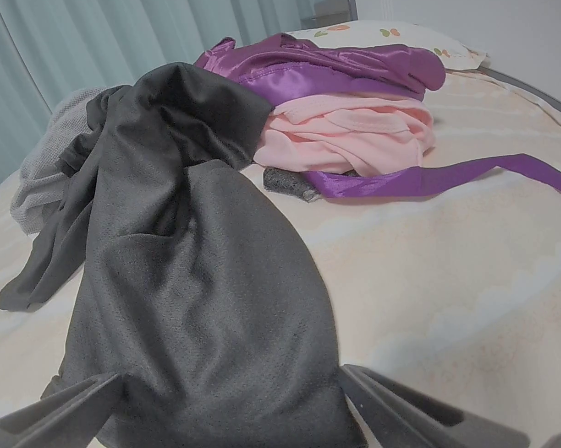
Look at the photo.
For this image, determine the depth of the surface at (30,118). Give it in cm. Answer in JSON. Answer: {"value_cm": 91.2}
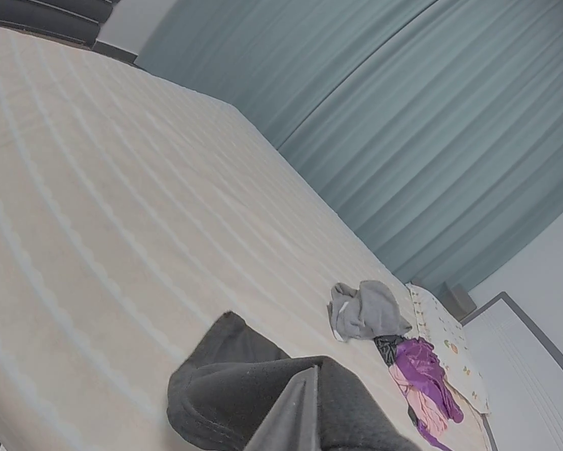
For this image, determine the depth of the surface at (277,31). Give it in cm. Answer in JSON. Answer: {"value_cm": 163.4}
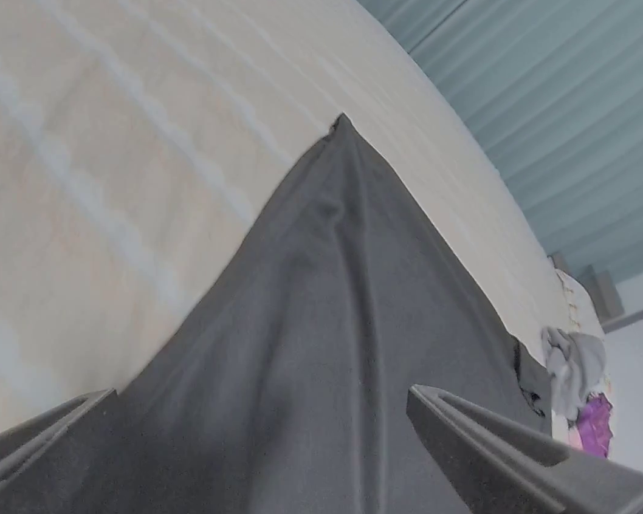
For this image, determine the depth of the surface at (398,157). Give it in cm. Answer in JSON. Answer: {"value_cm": 42.0}
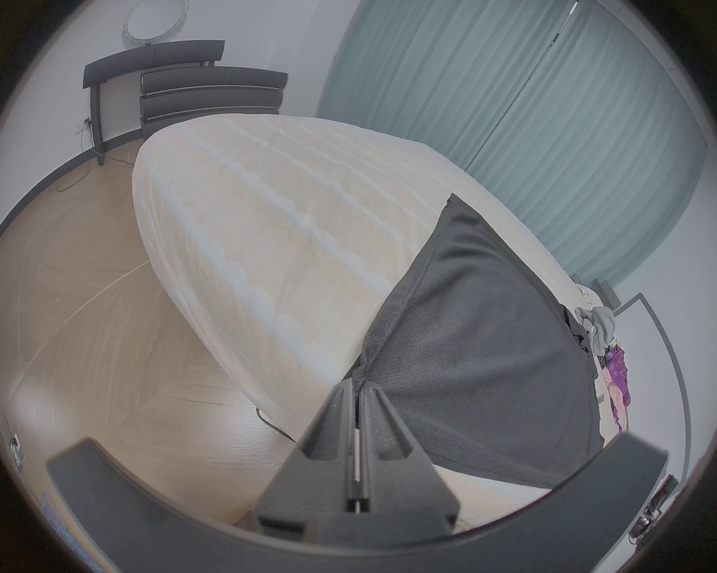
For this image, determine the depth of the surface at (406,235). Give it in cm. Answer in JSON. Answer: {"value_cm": 21.2}
